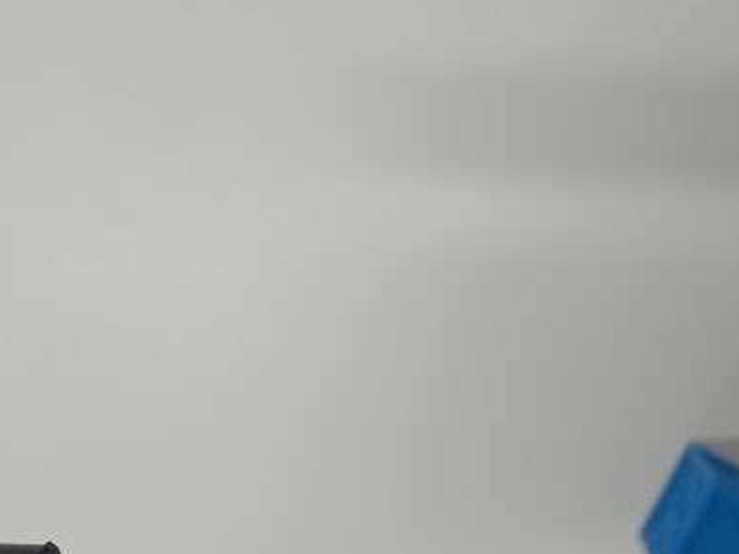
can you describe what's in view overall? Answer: it's mostly a plain, pale grey surface with soft shadows on the right side. a blue block is partly in view in the bottom right corner, and a bit of something dark pokes in at the bottom left.
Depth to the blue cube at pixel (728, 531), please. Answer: 0.418 m
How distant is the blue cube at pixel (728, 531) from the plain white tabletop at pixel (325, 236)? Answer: 0.230 m
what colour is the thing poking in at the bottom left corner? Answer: black or very dark grey
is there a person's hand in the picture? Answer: no, there's no hand in view
